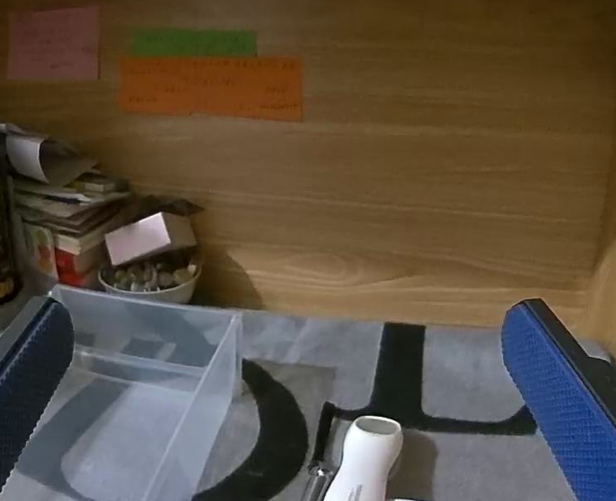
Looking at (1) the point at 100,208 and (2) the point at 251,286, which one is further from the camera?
(2) the point at 251,286

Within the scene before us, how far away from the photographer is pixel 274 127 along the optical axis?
509 millimetres

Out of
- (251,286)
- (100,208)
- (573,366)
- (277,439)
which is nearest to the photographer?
(573,366)

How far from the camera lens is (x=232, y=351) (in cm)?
38.0

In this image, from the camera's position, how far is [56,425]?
34.6 centimetres

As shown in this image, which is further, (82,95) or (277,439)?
(82,95)

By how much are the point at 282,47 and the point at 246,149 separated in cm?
11.2

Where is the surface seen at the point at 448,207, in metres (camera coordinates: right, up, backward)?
(0.141, 0.041, -0.502)

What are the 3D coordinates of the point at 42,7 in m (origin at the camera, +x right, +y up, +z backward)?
(-0.315, 0.276, -0.501)

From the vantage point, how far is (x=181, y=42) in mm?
494

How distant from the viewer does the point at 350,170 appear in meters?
0.509

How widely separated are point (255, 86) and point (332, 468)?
0.362 metres

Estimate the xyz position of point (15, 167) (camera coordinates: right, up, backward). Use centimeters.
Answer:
(-29.4, 7.4, -45.4)

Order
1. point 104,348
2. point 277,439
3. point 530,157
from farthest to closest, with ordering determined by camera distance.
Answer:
point 530,157 > point 104,348 > point 277,439

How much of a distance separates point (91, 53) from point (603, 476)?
59.3 centimetres

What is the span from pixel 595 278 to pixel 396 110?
272 millimetres

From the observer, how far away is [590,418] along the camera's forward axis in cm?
7.8

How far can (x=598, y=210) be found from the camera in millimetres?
465

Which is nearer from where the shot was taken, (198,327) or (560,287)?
(198,327)

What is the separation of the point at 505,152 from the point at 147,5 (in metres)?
0.402

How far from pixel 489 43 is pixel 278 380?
359 mm

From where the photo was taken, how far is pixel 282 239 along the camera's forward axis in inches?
21.63

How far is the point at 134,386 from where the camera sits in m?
0.407
